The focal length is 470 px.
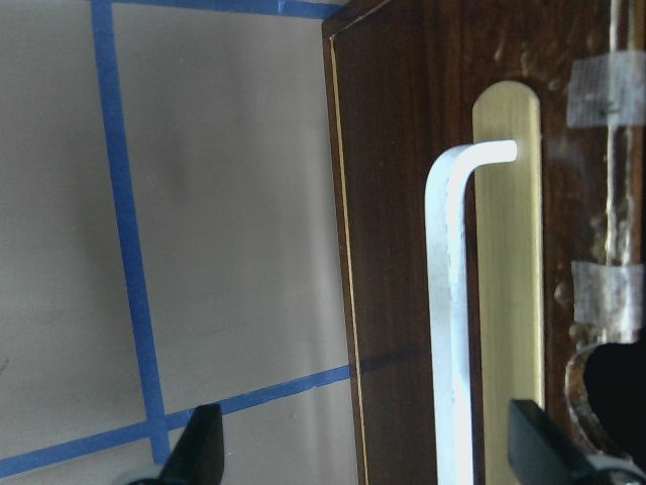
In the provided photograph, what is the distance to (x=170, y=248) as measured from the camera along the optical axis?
0.27 metres

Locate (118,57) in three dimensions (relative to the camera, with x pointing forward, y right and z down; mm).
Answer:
(248, -110, -100)

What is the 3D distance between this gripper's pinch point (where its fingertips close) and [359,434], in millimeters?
186

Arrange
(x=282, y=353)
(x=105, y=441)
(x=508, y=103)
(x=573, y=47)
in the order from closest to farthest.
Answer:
(x=573, y=47)
(x=508, y=103)
(x=105, y=441)
(x=282, y=353)

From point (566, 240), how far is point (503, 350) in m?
0.05

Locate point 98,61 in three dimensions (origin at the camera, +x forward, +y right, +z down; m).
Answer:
(0.244, -0.119, -0.096)

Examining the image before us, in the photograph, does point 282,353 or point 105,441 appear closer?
point 105,441

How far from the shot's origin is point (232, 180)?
0.28 m

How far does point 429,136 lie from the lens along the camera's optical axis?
21.4 centimetres

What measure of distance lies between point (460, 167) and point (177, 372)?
0.21m

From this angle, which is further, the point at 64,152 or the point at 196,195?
the point at 196,195

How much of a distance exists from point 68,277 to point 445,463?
0.672 ft

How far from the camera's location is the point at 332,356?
0.32 metres

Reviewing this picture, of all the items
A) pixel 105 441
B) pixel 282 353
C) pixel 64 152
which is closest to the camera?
pixel 64 152

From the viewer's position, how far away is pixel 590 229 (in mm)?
145

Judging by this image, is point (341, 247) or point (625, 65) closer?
point (625, 65)

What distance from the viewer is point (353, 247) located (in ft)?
0.98

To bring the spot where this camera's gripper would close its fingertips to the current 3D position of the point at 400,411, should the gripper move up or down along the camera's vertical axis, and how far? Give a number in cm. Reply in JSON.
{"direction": "down", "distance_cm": 4.2}

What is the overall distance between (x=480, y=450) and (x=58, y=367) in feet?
0.70

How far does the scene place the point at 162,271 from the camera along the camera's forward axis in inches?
10.54

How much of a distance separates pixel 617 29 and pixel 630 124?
1.06 inches

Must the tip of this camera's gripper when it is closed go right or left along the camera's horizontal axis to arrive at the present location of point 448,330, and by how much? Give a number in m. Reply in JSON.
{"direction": "right", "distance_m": 0.031}

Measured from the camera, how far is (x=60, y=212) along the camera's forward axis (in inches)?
9.54

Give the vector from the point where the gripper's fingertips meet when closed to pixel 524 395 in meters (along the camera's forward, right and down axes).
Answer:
(0.013, 0.061, -0.001)

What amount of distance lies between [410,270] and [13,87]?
0.22 m

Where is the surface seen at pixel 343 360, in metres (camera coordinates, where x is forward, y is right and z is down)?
(0.328, 0.013, 0.081)

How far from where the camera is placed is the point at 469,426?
0.17 m
